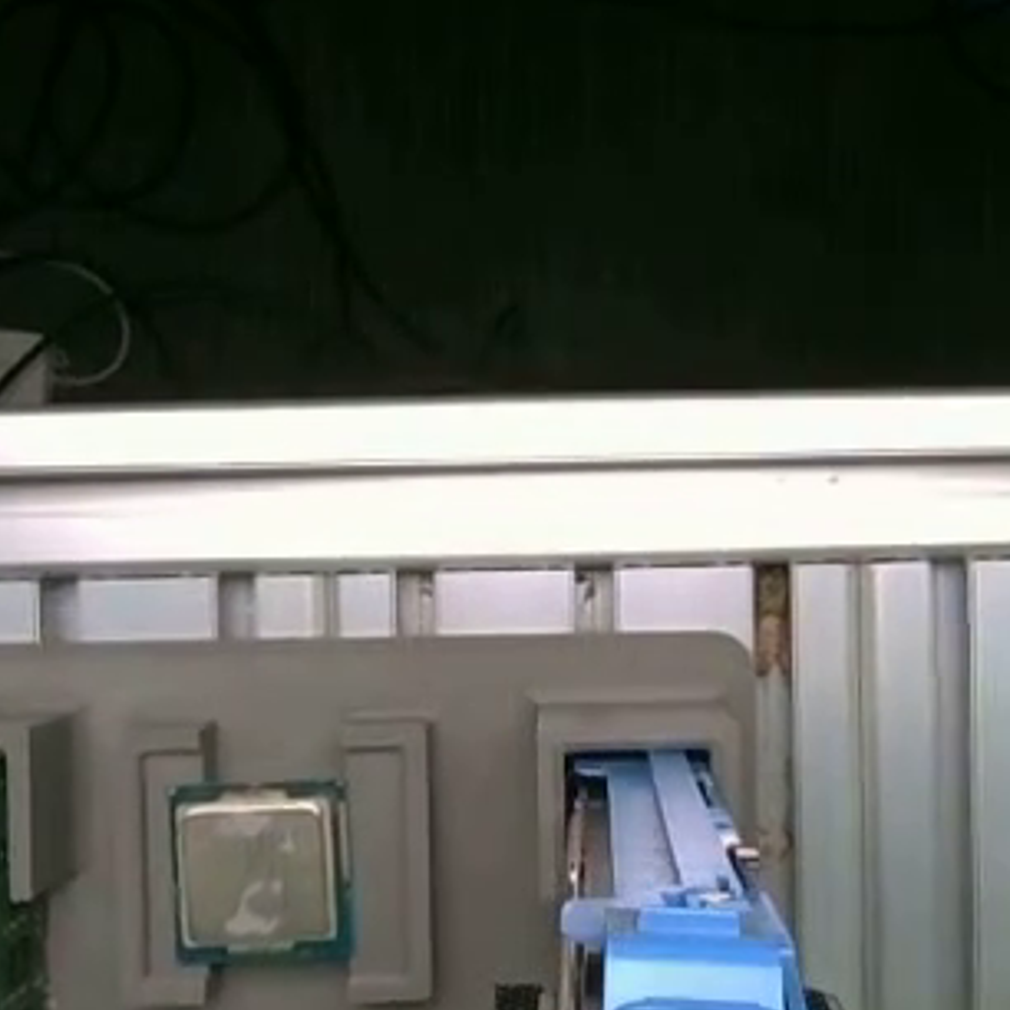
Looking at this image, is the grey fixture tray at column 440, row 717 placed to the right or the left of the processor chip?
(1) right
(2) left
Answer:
1
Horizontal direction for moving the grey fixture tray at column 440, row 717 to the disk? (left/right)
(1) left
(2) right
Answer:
2
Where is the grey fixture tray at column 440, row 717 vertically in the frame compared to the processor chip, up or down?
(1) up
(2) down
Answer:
1
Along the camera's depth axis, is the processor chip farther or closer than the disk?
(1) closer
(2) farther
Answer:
2
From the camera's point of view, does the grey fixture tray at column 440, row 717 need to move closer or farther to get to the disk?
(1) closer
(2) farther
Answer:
1
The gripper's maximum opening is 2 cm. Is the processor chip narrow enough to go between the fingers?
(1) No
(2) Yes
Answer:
1
